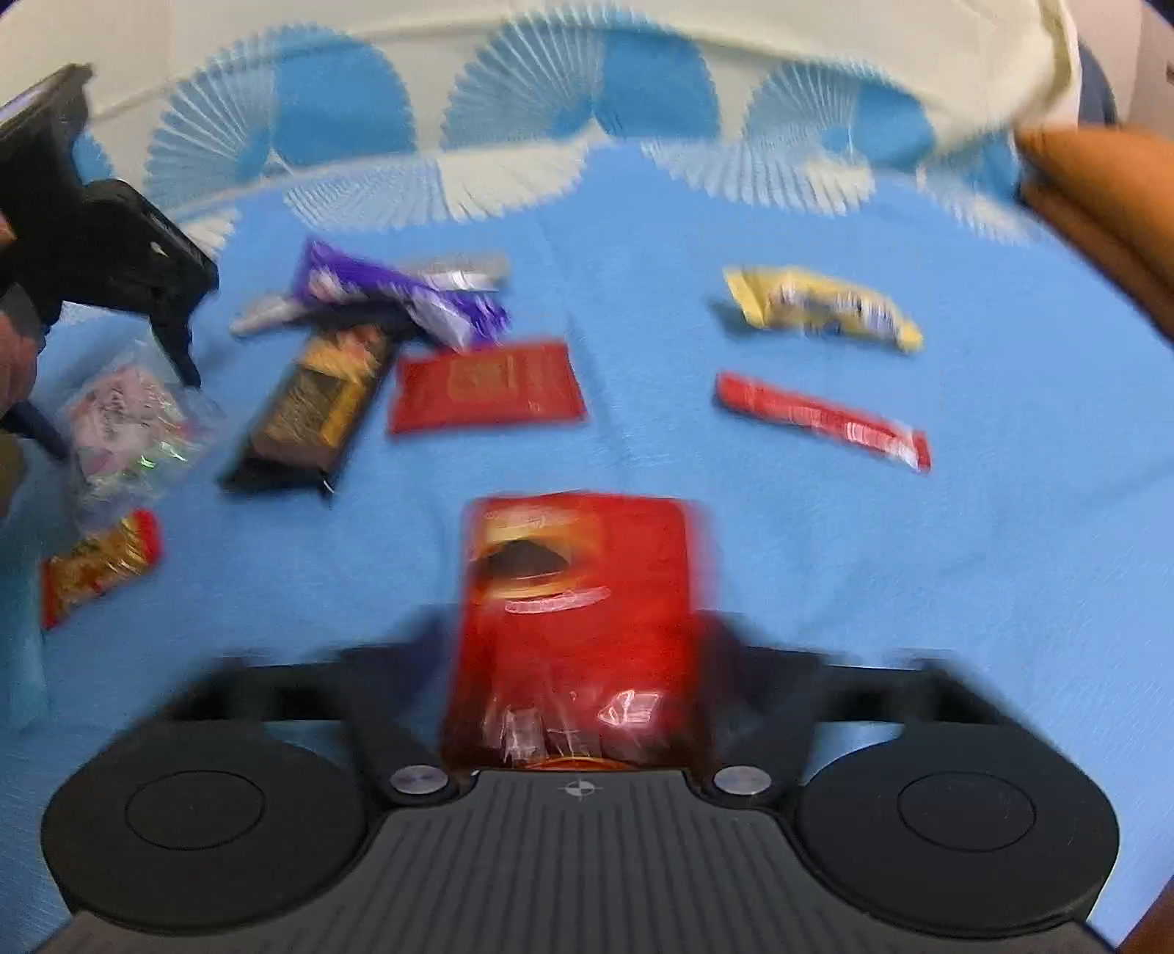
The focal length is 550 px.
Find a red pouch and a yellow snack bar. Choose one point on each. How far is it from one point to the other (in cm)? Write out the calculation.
Red pouch: pixel (519, 382), depth ≈ 22.7 cm
Yellow snack bar: pixel (772, 296), depth ≈ 25.1 cm
Offset across the image ≈ 13.1 cm
Depth offset = 25.1 − 22.7 = 2.4 cm
Distance = √(offset across the image² + depth offset²) = √(13.1² + 2.4²) = 13.3 cm
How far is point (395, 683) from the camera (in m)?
0.080
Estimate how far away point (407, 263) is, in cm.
29.5
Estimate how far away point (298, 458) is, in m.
0.184
